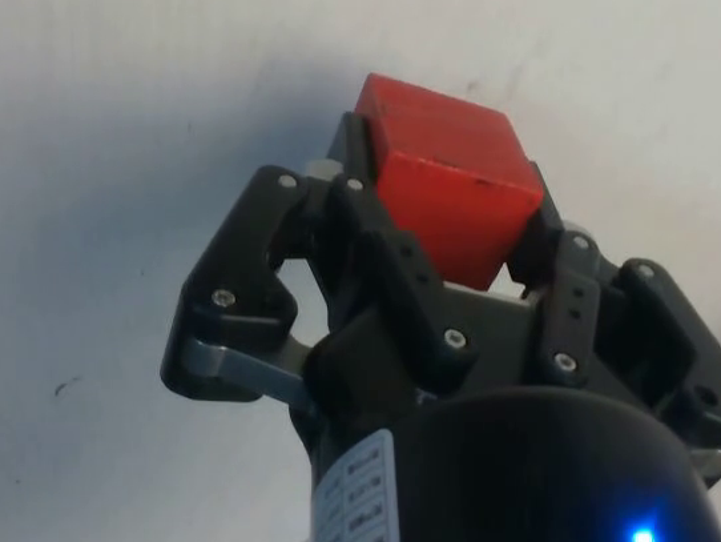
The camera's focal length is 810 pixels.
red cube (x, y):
[447, 192]
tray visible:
no
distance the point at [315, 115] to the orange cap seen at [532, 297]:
not found
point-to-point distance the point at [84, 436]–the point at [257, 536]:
12 centimetres
